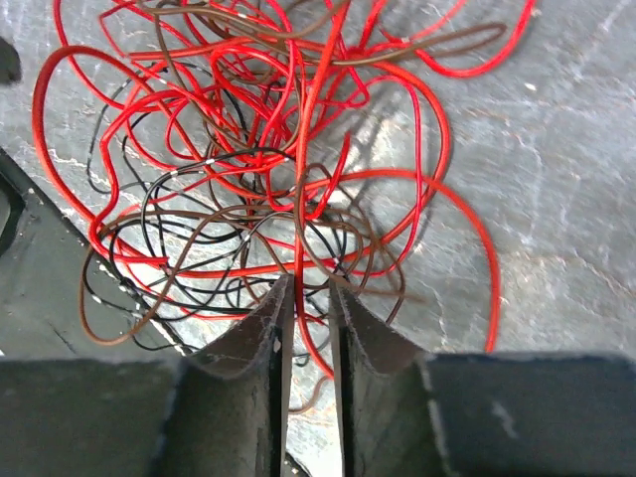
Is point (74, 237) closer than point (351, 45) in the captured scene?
No

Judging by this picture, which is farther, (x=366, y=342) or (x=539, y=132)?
(x=539, y=132)

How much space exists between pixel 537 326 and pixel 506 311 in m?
0.012

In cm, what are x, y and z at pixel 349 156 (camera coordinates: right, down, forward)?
(1.4, -3.6, 17.0)

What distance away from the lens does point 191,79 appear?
190mm

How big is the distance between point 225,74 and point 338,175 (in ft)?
0.239

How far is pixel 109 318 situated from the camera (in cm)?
23.3

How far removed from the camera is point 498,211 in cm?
15.0

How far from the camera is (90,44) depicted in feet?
0.714

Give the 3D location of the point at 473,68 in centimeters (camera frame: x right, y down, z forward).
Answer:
(6.0, -6.6, 14.8)

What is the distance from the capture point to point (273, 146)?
0.175 m

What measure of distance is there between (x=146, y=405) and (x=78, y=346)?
258 mm

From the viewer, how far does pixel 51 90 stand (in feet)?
0.765

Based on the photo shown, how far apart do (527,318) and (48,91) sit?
286mm

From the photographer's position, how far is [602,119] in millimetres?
135

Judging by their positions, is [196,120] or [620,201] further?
[196,120]

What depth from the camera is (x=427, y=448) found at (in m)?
0.032
